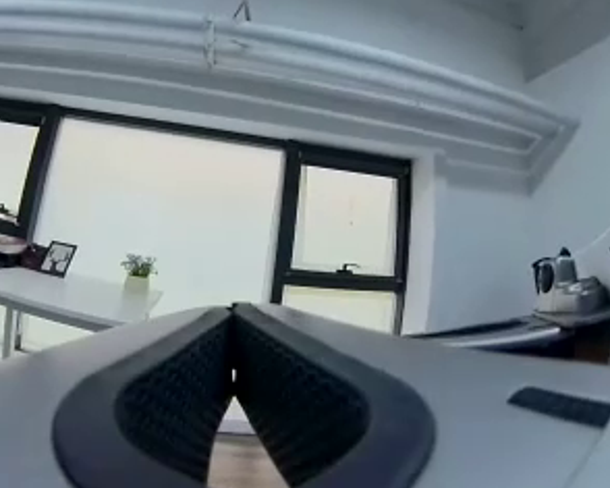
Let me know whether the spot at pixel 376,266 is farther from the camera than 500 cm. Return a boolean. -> false
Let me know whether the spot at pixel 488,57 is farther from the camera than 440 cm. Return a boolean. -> false
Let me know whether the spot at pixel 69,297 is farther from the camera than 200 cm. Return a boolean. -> false
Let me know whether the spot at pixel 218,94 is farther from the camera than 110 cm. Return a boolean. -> true
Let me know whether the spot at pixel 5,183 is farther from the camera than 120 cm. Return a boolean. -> true
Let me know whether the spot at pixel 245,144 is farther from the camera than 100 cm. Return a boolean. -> true
